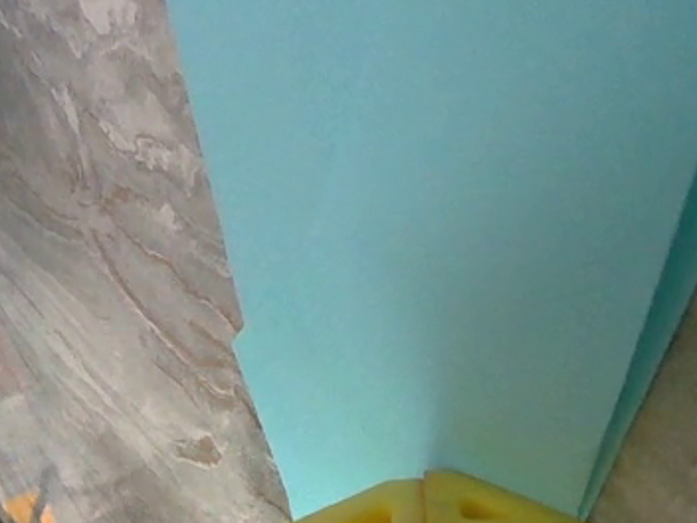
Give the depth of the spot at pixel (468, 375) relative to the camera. 8.1 centimetres
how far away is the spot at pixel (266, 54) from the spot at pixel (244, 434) 7.4 centimetres
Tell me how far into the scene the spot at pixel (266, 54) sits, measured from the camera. 8.9 centimetres
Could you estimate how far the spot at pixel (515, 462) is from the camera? 8.0 centimetres
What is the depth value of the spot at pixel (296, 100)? 8.8 centimetres
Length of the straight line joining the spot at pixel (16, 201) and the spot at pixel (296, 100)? 14.3 centimetres
